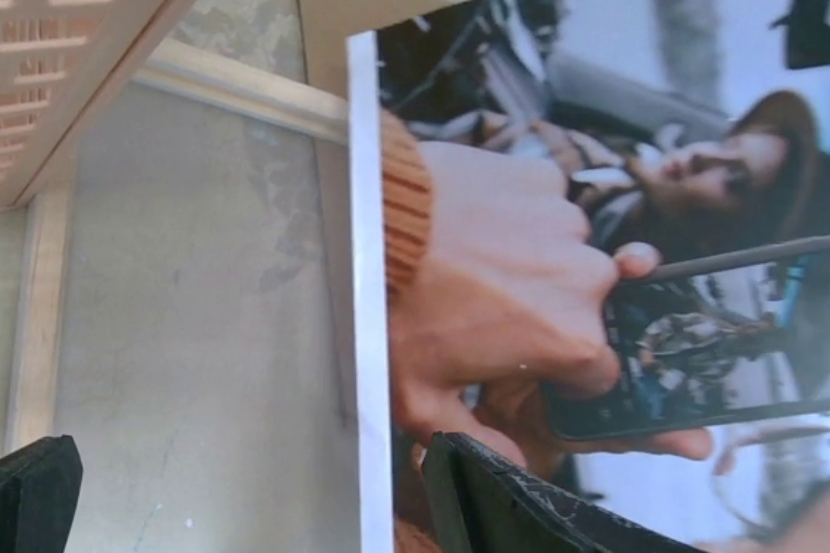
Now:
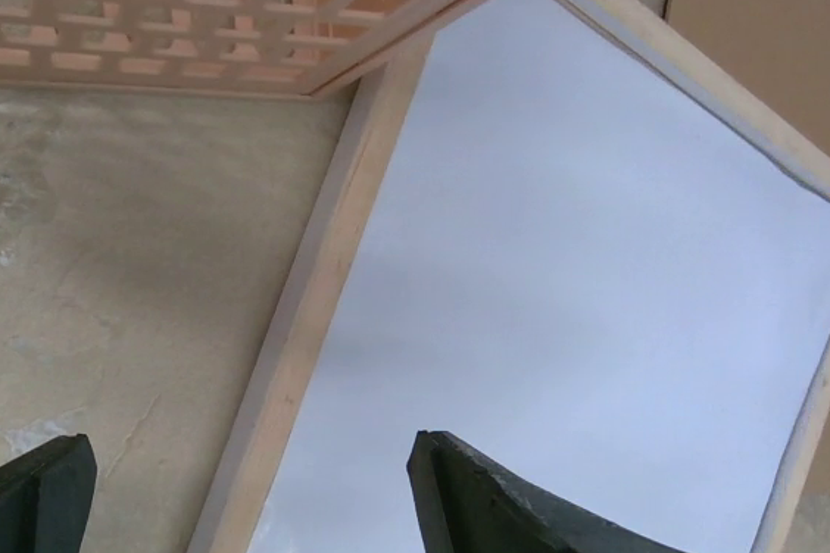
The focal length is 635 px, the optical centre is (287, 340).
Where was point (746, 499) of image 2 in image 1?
hidden
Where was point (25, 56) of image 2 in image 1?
out of view
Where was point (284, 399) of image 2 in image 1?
hidden
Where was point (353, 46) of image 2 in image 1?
[12, 177]
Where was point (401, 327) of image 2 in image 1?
[150, 359]
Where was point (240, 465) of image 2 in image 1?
hidden
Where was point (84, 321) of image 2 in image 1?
out of view
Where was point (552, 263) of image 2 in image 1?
[267, 274]
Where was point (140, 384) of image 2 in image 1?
out of view
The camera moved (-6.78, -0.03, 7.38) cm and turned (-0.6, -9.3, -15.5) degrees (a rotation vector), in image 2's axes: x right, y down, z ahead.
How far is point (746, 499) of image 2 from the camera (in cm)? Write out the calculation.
Match in image 1: hidden, so can't triangulate
Estimated depth ≈ 37.7 cm
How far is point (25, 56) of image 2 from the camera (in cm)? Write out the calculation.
Match in image 1: out of view, so can't triangulate
Estimated depth ≈ 19.3 cm
